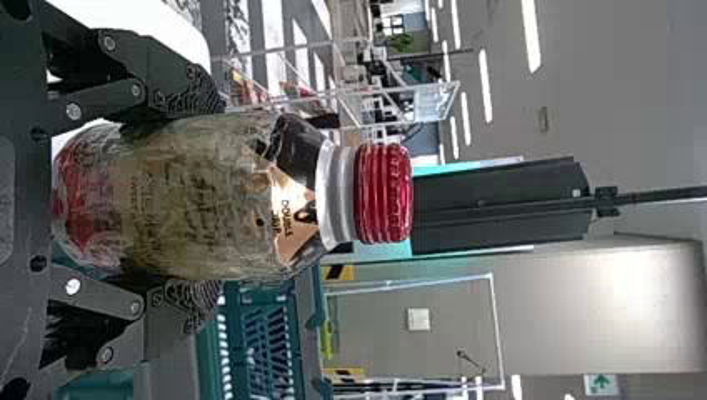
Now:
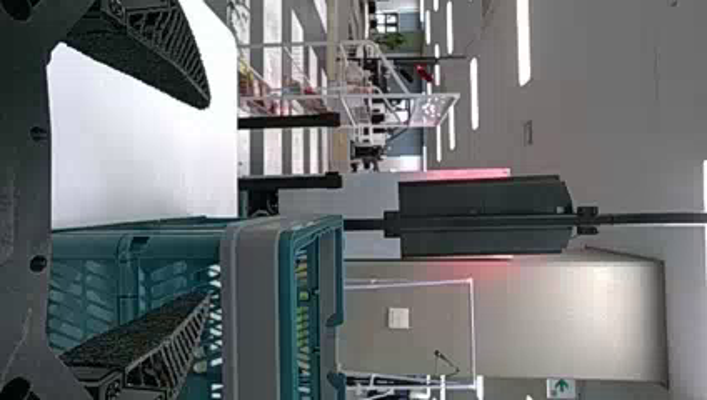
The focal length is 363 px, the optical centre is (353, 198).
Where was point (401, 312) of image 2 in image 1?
[420, 313]
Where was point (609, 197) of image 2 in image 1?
[633, 175]
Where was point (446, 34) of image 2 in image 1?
[452, 29]
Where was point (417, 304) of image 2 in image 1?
[437, 303]
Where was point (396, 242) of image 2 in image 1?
[407, 240]
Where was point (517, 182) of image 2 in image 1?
[530, 167]
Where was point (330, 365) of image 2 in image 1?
[314, 371]
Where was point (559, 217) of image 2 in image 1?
[576, 200]
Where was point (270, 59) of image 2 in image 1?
[273, 66]
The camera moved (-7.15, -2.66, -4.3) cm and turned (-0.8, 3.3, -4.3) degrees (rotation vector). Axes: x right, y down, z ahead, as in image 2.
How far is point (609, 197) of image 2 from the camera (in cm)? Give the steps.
Same point in image 1: (633, 175)
Lens distortion: small
Corrected for the turn = (633, 175) rotated by (0.8, -3.3, 4.3) degrees = (602, 190)
Parallax in x = 602 - 609 = -7 px, too small to triangulate
Depth by eye ≈ 265.2 cm
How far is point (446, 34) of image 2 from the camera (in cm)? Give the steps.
Same point in image 1: (452, 29)
Lens distortion: small
Corrected for the turn = (452, 29) rotated by (0.8, -3.3, 4.3) degrees = (443, 32)
Parallax in x = 443 - 446 = -3 px, too small to triangulate
Depth by eye ≈ 670.8 cm
